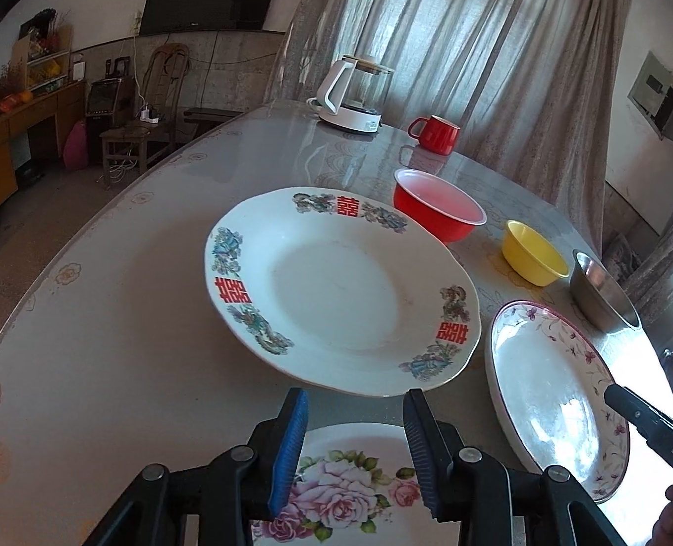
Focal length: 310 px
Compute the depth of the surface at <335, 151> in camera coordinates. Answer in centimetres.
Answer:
Roughly 48.5 centimetres
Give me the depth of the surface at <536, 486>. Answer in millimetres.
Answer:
Roughly 53 millimetres
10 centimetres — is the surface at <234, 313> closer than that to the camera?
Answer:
No
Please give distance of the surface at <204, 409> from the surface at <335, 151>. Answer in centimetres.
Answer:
Roughly 44.5 centimetres
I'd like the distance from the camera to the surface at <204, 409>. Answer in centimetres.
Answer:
Roughly 14.2 centimetres
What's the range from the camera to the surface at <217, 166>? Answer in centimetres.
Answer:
Roughly 35.1 centimetres
